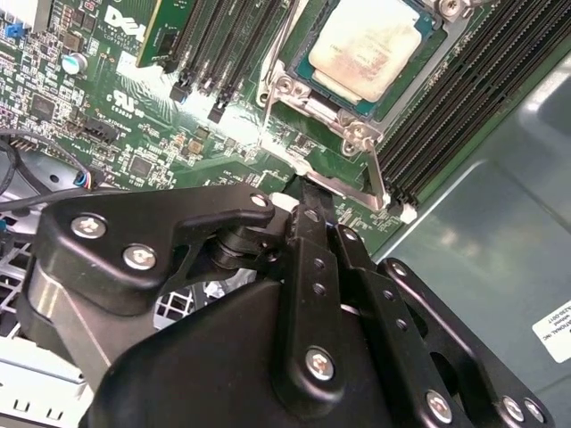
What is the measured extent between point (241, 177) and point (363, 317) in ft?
0.466

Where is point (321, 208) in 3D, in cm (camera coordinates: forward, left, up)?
(14.4, -1.5, 0.2)

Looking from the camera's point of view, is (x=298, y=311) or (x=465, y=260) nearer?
(x=298, y=311)

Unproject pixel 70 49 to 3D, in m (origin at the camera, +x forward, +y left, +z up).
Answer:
(0.174, 0.107, 0.081)

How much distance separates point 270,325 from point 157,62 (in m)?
0.137

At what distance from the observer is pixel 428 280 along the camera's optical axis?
0.642ft

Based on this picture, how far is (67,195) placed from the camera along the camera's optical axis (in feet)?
0.674

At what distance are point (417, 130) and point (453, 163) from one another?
32 mm

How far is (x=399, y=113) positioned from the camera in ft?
0.624

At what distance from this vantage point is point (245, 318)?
7.3 centimetres

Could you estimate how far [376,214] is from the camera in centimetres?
22.9

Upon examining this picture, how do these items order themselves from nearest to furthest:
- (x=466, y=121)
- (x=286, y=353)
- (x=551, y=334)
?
(x=286, y=353)
(x=551, y=334)
(x=466, y=121)

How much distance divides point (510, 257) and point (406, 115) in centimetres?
8.8

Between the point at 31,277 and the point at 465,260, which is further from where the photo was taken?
the point at 465,260

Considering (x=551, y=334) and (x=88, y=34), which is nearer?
(x=551, y=334)

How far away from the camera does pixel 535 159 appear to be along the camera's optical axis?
6.62 inches

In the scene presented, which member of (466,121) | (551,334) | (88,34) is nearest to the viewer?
(551,334)

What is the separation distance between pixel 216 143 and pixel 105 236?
0.141m

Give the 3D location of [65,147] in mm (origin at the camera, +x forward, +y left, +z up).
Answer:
(204, 127, 38)

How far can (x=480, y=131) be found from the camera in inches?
7.76

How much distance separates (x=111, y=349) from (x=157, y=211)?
34mm

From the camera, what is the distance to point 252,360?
65mm

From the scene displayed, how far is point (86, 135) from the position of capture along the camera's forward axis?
20.0 cm
